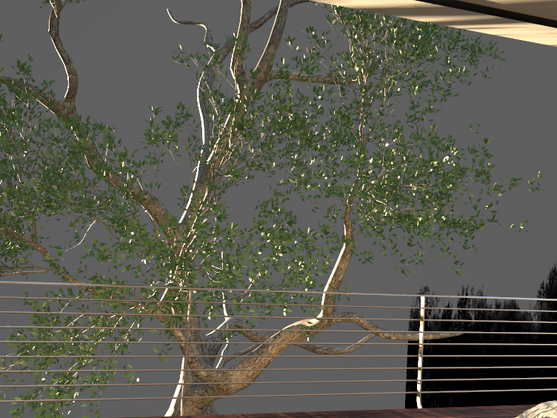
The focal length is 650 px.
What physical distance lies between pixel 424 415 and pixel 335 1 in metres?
2.75

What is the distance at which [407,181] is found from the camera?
758cm

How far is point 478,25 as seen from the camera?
4223 millimetres

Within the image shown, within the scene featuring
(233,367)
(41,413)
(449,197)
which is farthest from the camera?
(233,367)

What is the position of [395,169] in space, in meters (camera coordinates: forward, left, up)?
(6.38, -1.15, 0.39)

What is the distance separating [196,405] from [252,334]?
2352mm

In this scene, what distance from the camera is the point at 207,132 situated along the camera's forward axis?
13216 mm

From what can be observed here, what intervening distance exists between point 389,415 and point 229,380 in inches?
281

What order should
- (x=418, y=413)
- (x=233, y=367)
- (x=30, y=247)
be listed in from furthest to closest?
(x=233, y=367) → (x=30, y=247) → (x=418, y=413)

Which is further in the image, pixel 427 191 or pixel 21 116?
pixel 21 116

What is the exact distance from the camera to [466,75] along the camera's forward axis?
29.0 ft

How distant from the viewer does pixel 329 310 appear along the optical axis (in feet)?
33.6

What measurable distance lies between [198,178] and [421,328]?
8.40 meters

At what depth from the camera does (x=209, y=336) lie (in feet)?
41.4

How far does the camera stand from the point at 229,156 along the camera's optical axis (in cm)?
794

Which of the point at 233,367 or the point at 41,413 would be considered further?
the point at 233,367

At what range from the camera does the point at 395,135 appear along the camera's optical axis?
7136 mm

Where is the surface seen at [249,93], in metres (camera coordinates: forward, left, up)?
(11.84, 0.53, 2.11)

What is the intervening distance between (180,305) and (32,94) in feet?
11.6

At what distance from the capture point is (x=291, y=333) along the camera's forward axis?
11.0m

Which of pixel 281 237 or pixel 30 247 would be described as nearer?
pixel 281 237

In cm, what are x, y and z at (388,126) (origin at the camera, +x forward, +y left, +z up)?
(740, -126, 94)

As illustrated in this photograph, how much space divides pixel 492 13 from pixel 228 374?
340 inches
